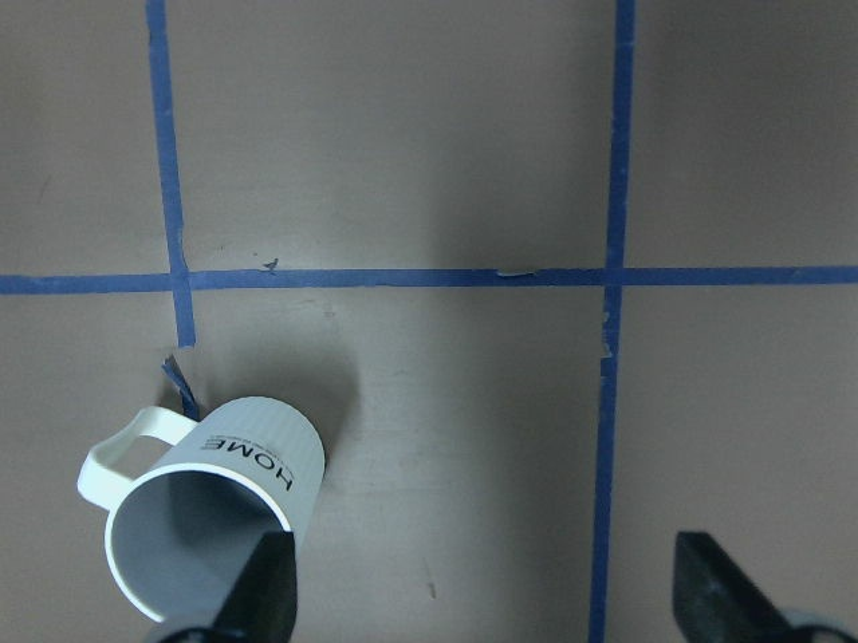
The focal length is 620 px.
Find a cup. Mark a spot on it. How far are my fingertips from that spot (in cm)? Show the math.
Where the fingertips would meet: at (480, 546), depth ≈ 16.0 cm
Cup: at (197, 521), depth ≈ 33.6 cm
Ahead = object depth - fingertip depth = 33.6 - 16.0 = 17.6 cm
Right of the fingertips ≈ -13.9 cm
Down from the fingertips ≈ 4.9 cm
Distance = sqrt(ahead^2 + right^2 + down^2) = sqrt(17.6^2 + (-13.9)^2 + 4.9^2) = 23.0 cm
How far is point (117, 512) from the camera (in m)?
0.27
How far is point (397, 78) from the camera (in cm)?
31.9
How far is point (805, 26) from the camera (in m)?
0.32
